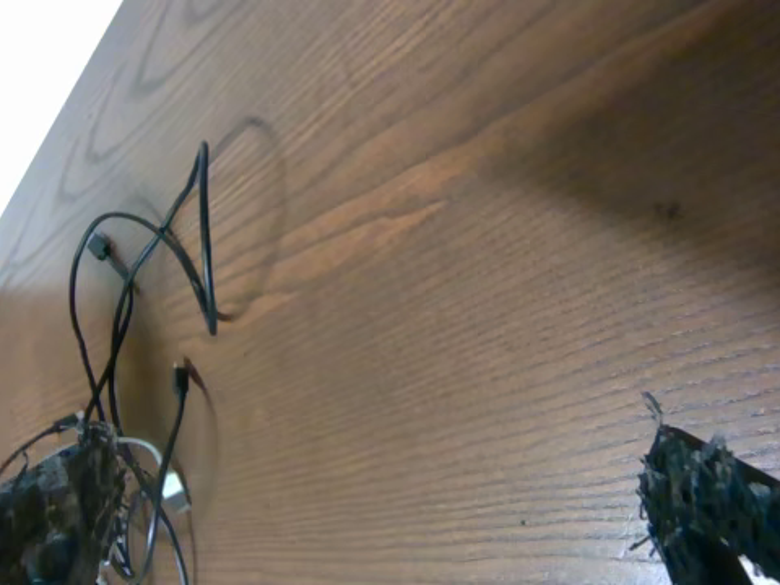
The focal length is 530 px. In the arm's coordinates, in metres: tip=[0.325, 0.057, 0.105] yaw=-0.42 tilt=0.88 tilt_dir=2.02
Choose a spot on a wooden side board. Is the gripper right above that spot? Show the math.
Wooden side board: pixel (553, 212)
Where the gripper would land: (601, 415)
Offset right in the image: about -0.014 m
Offset up in the image: about 0.073 m
Image right, in the arm's axes = (cos(yaw), sin(yaw)) = (cos(-0.42), sin(-0.42)) = (0.913, -0.408)
Image up, in the arm's axes = (-sin(yaw), cos(yaw)) = (0.408, 0.913)
Move = offset right * image right + offset up * image up = -0.014 * (0.913, -0.408) + 0.073 * (0.408, 0.913) = (0.017, 0.072) m
New position = tip + move = (0.325, 0.057) + (0.017, 0.072) = (0.342, 0.129) m
Distance to move = sqrt(0.017^2 + 0.072^2) = 0.074 m
Lined up (within 0.02 m)? 0.074 >= 0.02, so no
